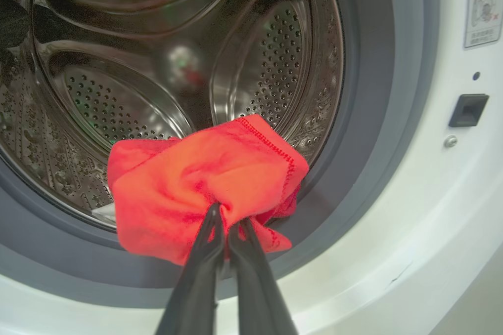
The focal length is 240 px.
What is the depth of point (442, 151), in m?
0.150
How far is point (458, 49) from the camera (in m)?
0.117
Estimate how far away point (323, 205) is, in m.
0.175
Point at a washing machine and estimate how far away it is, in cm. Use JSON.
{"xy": [412, 217], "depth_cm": 17.8}
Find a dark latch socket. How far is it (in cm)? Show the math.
Position in the image: (468, 109)
Edges: (462, 126), (475, 93)
Apparent size = sqrt((475 - 462)**2 + (126 - 93)**2) = 35 px
Actual size ~ 2.0 cm
Depth = focal length * actual size / apparent size = 240 * 2.0 / 35 = 13.7 cm
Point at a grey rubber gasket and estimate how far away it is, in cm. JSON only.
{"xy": [363, 157], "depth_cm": 14.8}
